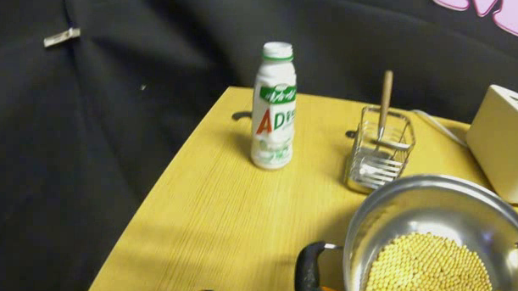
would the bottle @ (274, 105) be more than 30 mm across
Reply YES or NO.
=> YES
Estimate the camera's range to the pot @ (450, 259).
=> It's about 280 mm away.
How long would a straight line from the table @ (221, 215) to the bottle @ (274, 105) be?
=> I'd say 168 mm.
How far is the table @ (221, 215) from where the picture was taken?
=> Maybe 334 mm.
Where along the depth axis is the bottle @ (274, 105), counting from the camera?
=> Its depth is about 332 mm.
